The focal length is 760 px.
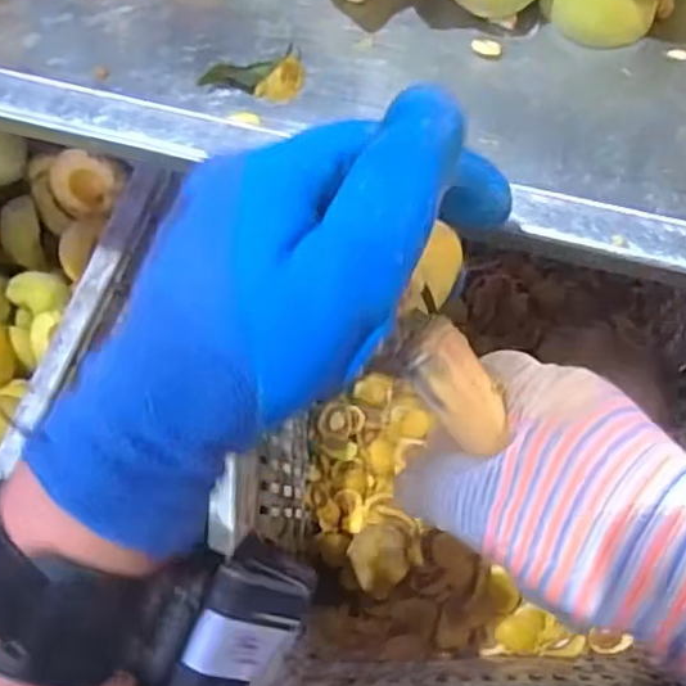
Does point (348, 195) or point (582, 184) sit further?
point (582, 184)

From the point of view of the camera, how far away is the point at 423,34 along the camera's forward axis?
0.391 m

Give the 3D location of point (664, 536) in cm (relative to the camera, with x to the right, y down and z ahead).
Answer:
(9.0, 5.5, 19.9)

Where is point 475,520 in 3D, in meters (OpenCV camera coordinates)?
(0.043, 0.057, 0.230)

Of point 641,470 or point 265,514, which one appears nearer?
point 641,470

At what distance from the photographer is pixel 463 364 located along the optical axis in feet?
0.793

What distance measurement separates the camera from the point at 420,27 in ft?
1.285

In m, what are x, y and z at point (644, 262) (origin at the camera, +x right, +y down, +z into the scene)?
(0.120, -0.030, 0.292)

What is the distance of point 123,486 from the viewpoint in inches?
8.23

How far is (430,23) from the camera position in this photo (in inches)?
15.42

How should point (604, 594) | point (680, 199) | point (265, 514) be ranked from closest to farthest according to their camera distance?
point (604, 594), point (680, 199), point (265, 514)

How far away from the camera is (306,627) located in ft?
2.085

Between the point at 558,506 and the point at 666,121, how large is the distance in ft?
0.761

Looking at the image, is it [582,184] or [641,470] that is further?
[582,184]

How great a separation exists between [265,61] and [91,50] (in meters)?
0.090

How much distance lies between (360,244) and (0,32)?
32.2 centimetres

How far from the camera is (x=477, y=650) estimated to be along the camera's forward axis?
1.994 feet

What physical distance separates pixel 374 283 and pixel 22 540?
0.386ft

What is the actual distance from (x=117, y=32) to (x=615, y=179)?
0.260m

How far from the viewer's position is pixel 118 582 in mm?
215

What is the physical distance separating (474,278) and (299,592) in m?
0.531

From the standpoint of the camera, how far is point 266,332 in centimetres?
20.1

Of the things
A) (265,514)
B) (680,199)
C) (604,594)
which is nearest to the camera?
(604,594)
